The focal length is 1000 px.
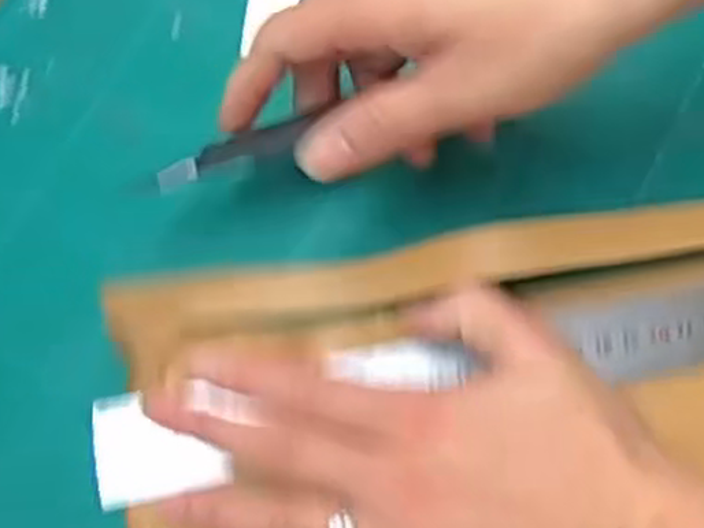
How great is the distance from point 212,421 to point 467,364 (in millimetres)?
90

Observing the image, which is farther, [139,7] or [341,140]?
[139,7]

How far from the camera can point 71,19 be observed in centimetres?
39.7

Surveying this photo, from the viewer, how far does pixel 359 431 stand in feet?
1.100

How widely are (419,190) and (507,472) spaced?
0.111m

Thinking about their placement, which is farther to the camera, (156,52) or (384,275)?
(156,52)

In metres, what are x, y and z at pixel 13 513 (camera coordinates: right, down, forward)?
(-0.117, 0.086, 0.359)

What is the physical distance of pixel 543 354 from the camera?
32.9 centimetres

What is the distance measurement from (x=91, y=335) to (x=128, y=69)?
0.344ft

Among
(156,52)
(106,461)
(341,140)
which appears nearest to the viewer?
(341,140)

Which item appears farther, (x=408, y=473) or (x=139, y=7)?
(x=139, y=7)

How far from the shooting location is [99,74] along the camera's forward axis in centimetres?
39.3

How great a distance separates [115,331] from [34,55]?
4.70 inches

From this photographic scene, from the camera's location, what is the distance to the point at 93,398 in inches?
14.50

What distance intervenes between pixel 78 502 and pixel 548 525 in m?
0.162

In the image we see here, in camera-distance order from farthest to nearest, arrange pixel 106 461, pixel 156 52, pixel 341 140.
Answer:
1. pixel 156 52
2. pixel 106 461
3. pixel 341 140

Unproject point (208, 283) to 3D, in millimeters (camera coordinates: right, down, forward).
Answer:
(-51, 7, 362)

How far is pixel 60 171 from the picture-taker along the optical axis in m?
0.385

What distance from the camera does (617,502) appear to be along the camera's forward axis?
30.7cm

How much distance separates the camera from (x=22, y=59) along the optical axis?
394mm

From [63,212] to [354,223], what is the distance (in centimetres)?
11.0

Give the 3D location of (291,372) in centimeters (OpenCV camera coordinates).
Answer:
(-2.1, 3.7, 35.0)

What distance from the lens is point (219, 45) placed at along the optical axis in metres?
0.394
